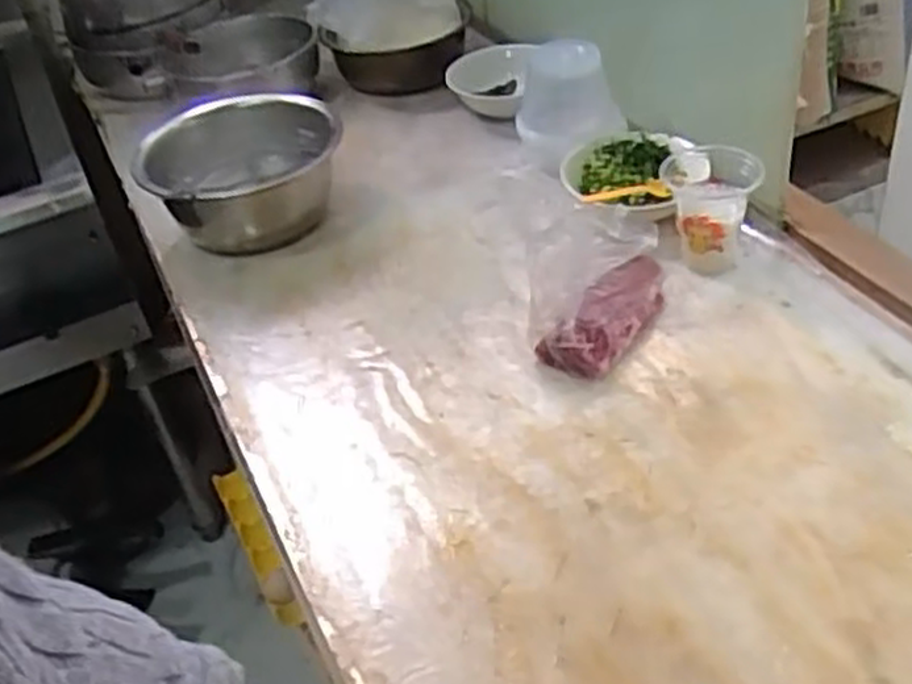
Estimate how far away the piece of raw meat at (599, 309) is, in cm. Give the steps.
Opposite edges: (658, 262), (559, 370)
Physical size ≈ 12.5 cm
Size in the image = sqrt((658 - 559)^2 + (370 - 262)^2) = 147 px
Focal length ≈ 970 px
Distance = focal length * physical size / size in the image = 970 * 12.5 / 147 = 82.5 cm
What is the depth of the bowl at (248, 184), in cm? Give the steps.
Opposite edges: (130, 173), (331, 173)
Physical size ≈ 21.4 cm
Size in the image = 331 - 130 = 201 px
Distance = focal length * physical size / size in the image = 970 * 21.4 / 201 = 103.3 cm
